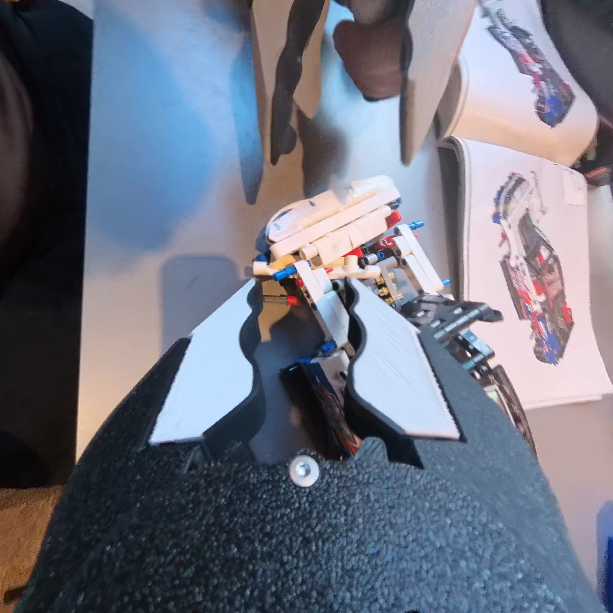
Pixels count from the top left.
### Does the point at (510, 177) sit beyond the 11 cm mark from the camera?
yes

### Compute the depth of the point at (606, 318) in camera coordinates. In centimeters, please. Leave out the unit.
30.6

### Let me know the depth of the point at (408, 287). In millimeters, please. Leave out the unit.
181

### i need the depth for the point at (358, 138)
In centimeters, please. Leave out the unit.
22.9

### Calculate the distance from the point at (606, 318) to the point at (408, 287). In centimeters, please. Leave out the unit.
31.2

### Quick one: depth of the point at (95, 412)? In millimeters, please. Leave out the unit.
143

